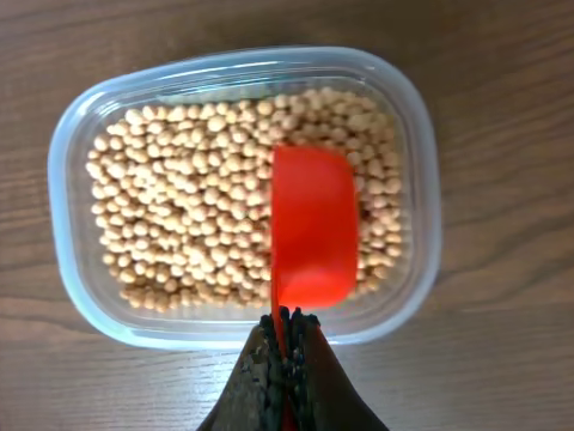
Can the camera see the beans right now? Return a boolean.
True
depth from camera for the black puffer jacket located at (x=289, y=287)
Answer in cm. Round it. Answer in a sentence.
This image doesn't seem to have a black puffer jacket in it.
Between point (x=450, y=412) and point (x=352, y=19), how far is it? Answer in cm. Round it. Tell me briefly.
Roughly 23 centimeters in a straight line.
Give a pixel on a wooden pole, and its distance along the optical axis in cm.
I can't spot any wooden pole.
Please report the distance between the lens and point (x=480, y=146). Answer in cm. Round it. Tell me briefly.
The camera is 21 centimeters from point (x=480, y=146).
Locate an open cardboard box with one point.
I can't find the open cardboard box in this picture.
